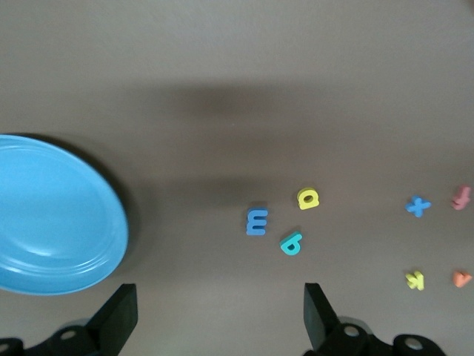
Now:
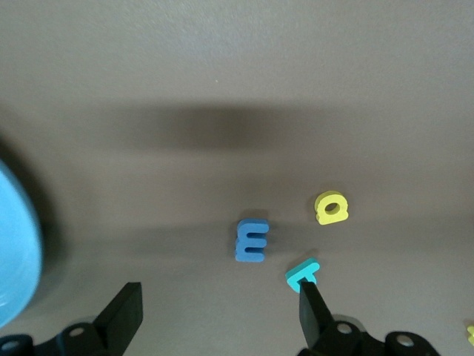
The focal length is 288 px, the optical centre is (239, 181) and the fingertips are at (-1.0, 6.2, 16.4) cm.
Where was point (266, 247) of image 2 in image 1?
[266, 225]
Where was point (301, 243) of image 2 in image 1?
[289, 222]
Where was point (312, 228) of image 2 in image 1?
[296, 211]
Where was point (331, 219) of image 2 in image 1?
[308, 206]
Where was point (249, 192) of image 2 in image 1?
[254, 190]
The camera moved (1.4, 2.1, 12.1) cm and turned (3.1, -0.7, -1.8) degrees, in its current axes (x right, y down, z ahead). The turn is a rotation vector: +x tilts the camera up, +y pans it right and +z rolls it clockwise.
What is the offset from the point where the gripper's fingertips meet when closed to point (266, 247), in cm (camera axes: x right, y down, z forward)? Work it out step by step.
Match in image 1: (266, 225)
Lens distortion: small
Corrected for the turn = (266, 225) rotated by (-3.1, 0.7, 1.8) degrees = (268, 242)
Shift in y = 242 - 247 = -5 px, too small to triangulate
Depth ≈ 23.9 cm
Right of the camera = (x - centre x) * depth / focal length = (266 - 239) * 23.9 / 288 = 2.2 cm
Down from the camera = (y - centre y) * depth / focal length = (247 - 181) * 23.9 / 288 = 5.5 cm
From the fingertips = (right, down, depth) - fingertips = (2.2, 5.5, 23.9) - (-1.0, 6.2, 16.4) = (3.2, -0.7, 7.5) cm
Between the fingers? no
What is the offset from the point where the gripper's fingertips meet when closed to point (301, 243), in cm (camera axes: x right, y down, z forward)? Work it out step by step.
Match in image 1: (289, 222)
Lens distortion: small
Corrected for the turn = (289, 222) rotated by (-3.1, 0.7, 1.8) degrees = (292, 240)
Shift in x = 292 - 301 = -9 px, too small to triangulate
Depth ≈ 24.0 cm
Right of the camera = (x - centre x) * depth / focal length = (301 - 239) * 24.0 / 288 = 5.2 cm
Down from the camera = (y - centre y) * depth / focal length = (243 - 181) * 24.0 / 288 = 5.2 cm
From the fingertips = (right, down, depth) - fingertips = (5.2, 5.2, 24.0) - (-1.0, 6.2, 16.4) = (6.2, -1.0, 7.6) cm
Between the fingers? no
